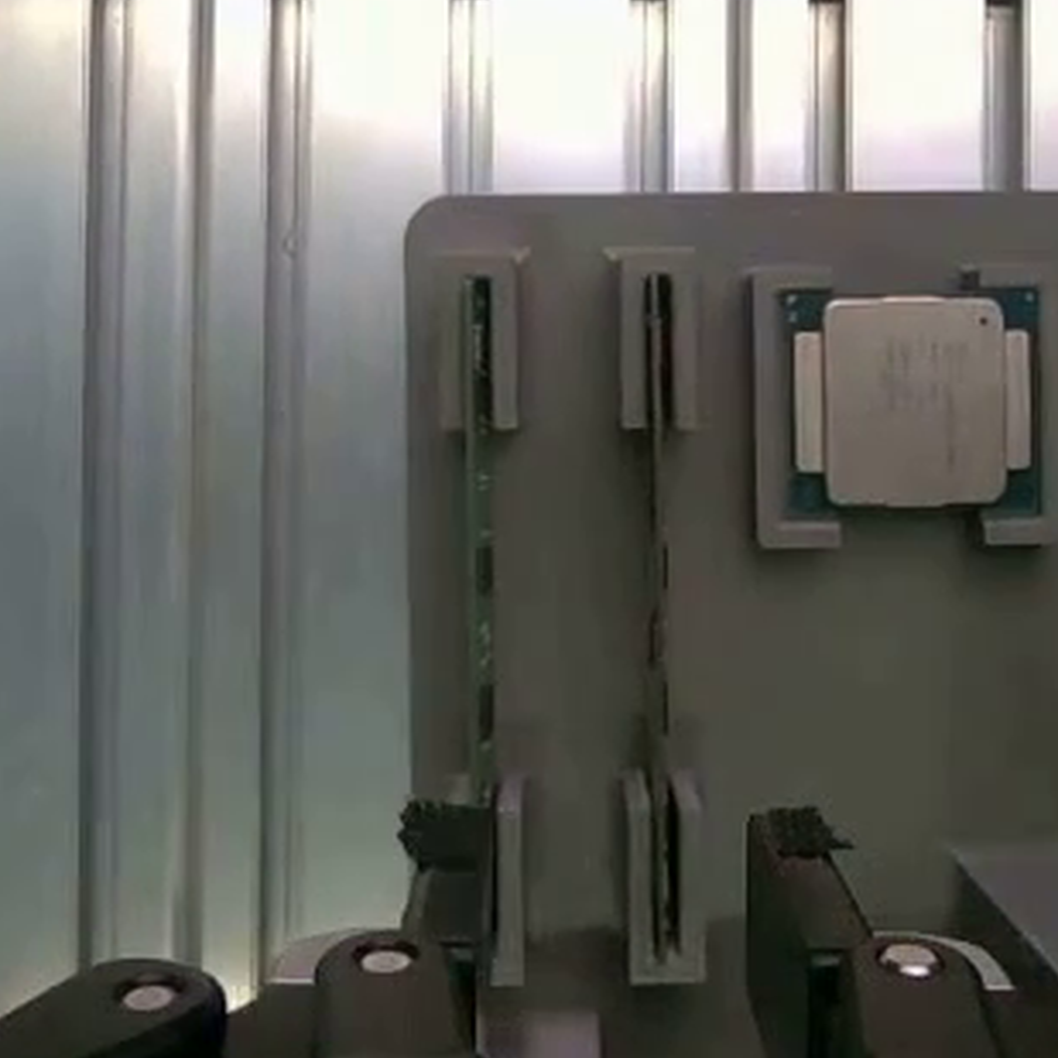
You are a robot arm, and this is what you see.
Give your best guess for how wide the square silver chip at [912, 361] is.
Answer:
3.7 centimetres
